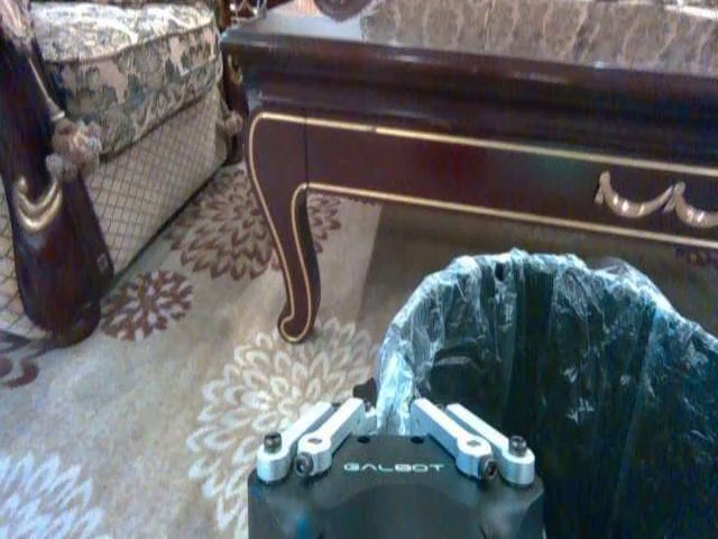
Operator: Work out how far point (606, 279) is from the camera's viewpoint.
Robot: About 253 millimeters
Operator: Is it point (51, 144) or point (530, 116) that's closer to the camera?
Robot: Point (530, 116)
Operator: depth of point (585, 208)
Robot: About 625 millimeters
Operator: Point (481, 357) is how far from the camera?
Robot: About 268 millimeters
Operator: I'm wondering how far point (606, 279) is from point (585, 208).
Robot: About 438 millimeters
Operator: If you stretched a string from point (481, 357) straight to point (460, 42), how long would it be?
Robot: About 455 millimeters
